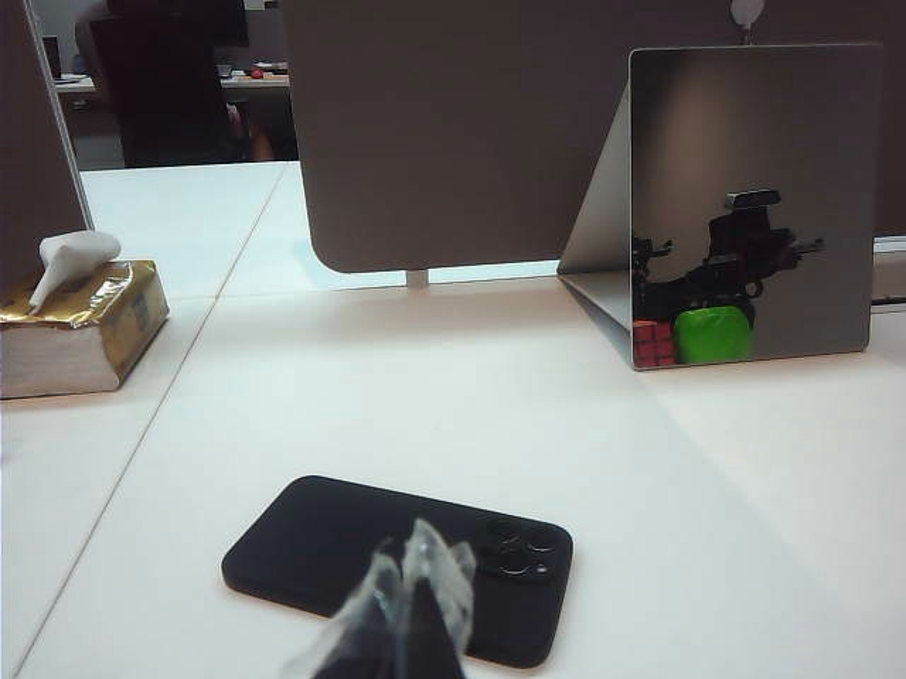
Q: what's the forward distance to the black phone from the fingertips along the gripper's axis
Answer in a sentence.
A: The black phone is 16.0 cm ahead.
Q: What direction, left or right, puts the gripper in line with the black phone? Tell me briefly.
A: Left!
